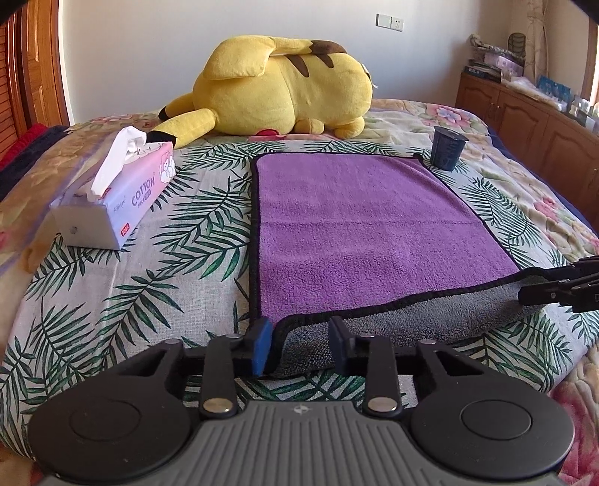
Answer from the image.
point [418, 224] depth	27.8 cm
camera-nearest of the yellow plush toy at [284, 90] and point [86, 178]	point [86, 178]
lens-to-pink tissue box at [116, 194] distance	20.4 cm
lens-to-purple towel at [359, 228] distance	26.3 cm
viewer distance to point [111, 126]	52.9 cm
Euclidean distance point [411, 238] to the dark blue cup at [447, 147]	25.1 cm
